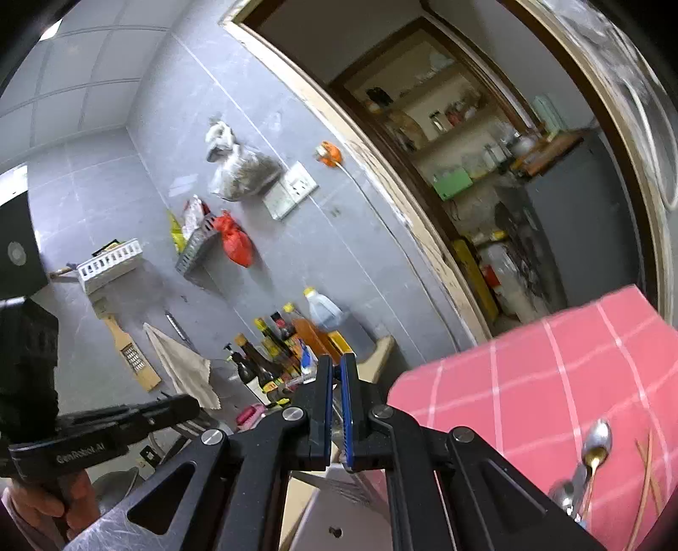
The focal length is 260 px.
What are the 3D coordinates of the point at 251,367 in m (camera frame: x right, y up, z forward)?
(-0.273, -0.236, 0.801)

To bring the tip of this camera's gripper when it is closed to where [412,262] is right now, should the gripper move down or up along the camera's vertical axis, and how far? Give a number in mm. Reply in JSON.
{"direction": "up", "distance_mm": 117}

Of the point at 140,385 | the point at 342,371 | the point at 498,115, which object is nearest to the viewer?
the point at 342,371

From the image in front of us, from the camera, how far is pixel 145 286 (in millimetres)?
749

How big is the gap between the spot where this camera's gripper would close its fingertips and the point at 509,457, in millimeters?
269

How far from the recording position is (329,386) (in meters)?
0.097

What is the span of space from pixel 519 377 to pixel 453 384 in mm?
114

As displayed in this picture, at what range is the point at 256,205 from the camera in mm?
728

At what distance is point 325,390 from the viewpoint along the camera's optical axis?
9.3 centimetres

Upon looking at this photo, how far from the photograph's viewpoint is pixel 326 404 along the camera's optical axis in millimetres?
86

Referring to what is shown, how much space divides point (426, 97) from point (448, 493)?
6.691 feet

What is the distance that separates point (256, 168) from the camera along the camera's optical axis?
59.3 cm

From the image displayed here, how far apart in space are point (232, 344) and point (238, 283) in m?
0.224

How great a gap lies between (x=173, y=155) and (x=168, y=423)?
106.0 centimetres

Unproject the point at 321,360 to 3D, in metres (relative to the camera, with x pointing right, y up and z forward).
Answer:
(-0.006, -0.029, 0.115)

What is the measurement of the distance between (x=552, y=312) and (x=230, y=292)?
167.6 cm

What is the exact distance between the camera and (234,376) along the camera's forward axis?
846mm

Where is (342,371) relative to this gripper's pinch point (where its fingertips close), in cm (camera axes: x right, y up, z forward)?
(0.2, 0.4, -1.9)

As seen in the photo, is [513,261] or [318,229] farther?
[513,261]

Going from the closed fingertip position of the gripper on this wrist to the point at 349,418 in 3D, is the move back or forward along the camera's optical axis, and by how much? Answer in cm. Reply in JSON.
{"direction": "back", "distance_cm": 5.1}

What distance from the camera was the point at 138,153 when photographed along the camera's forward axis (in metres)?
0.862

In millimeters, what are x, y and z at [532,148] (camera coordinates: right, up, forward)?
(865, 642, 754)

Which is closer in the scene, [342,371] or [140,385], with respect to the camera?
[342,371]

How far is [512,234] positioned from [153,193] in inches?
73.65

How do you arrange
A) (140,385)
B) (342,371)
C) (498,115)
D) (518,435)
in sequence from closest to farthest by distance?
(342,371)
(518,435)
(140,385)
(498,115)

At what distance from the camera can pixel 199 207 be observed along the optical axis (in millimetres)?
785
